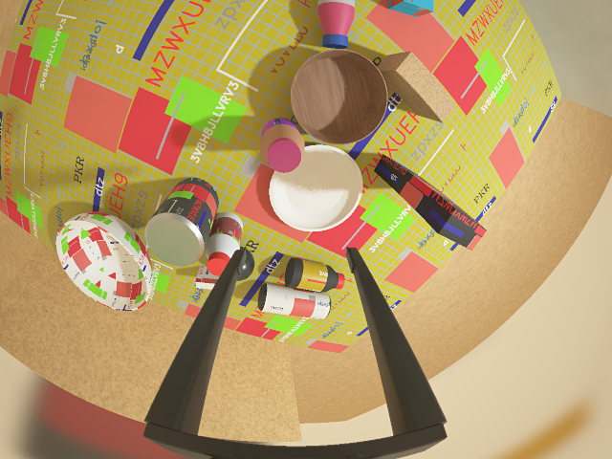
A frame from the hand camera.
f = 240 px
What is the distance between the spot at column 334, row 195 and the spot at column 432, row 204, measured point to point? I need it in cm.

16.4 cm

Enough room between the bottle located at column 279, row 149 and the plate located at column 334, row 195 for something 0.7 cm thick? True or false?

false

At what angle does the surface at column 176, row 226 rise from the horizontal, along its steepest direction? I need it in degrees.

1°

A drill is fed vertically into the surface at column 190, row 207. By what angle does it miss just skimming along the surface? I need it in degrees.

0°

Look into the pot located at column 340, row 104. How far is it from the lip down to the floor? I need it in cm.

4.2 cm

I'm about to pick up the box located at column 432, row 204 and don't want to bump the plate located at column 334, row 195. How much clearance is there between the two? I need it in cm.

2.4 cm

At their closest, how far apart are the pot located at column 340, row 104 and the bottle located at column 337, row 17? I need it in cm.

0.8 cm

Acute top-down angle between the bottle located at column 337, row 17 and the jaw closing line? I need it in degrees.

88°

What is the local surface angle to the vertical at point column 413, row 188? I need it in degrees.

0°

